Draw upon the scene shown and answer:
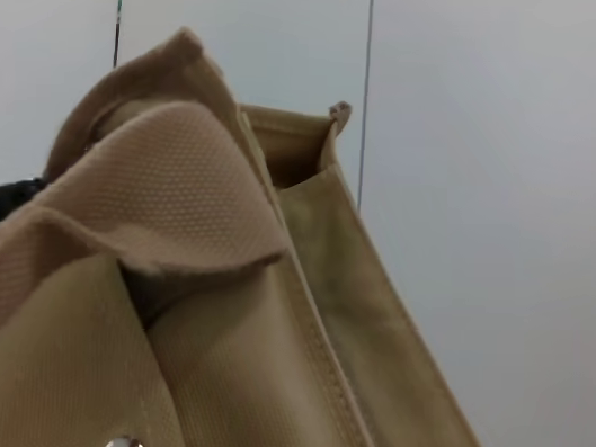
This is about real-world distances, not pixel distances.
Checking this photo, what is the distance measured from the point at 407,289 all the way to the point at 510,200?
0.11 meters

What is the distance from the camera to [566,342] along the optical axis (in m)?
0.51

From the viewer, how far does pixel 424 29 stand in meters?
0.61

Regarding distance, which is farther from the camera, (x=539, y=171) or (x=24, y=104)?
(x=24, y=104)

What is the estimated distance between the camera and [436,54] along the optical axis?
1.958 feet

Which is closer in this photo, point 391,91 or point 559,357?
point 559,357

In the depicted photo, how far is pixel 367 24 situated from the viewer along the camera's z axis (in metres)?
0.64

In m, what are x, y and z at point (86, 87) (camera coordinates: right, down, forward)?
(-0.261, -0.168, 0.858)

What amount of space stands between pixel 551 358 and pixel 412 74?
268 millimetres

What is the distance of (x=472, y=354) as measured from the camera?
1.788 ft

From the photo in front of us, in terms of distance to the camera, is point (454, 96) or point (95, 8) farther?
point (95, 8)

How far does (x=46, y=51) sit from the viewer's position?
821 mm

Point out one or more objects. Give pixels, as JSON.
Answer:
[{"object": "bag", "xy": [224, 340]}]

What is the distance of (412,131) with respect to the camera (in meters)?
0.60

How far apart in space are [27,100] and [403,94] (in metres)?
0.45

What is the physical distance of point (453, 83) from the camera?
0.58m

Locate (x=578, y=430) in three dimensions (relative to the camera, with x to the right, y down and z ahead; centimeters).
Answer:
(20.6, 15.3, 49.9)

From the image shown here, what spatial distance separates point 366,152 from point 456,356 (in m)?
0.20
